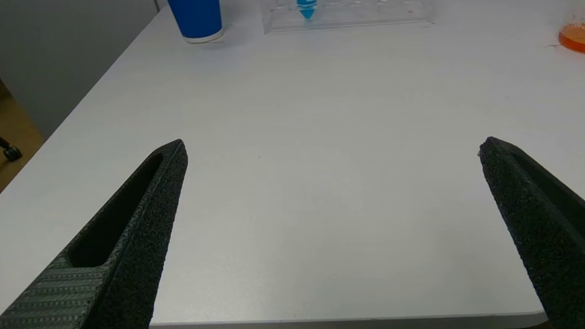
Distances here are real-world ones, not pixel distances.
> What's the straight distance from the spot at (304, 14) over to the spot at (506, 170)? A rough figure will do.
~476 mm
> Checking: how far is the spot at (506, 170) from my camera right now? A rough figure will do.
~102 mm
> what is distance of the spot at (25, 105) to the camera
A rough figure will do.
~963 mm
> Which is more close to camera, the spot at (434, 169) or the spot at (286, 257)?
the spot at (286, 257)
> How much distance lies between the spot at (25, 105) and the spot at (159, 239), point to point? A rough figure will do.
~1090 mm
